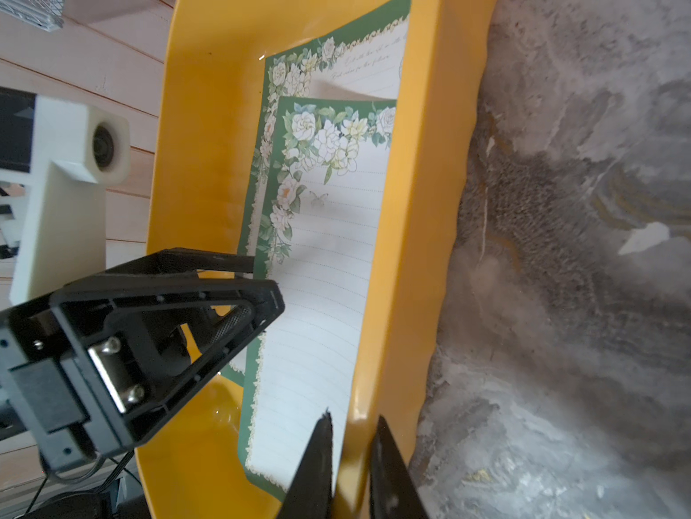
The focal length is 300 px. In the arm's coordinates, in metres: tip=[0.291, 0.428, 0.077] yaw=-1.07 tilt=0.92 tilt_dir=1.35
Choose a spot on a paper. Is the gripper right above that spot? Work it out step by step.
Paper: pixel (331, 259)
Where the gripper would land: (447, 391)
Gap right in the image ≈ -0.066 m
Gap up in the image ≈ 0.060 m
Image right, in the arm's axes = (cos(yaw), sin(yaw)) = (cos(-1.07), sin(-1.07)) = (0.480, -0.877)
Image up, in the arm's axes = (-sin(yaw), cos(yaw)) = (0.877, 0.480)
Move = gap right · image right + gap up · image up = -0.066 · (0.480, -0.877) + 0.060 · (0.877, 0.480) = (0.021, 0.087) m
Target = tip + move = (0.291, 0.428) + (0.021, 0.087) = (0.312, 0.515) m
Length of the move = √(0.021² + 0.087²) = 0.089 m
Lined up (within 0.02 m)? 0.089 ≥ 0.02, so no
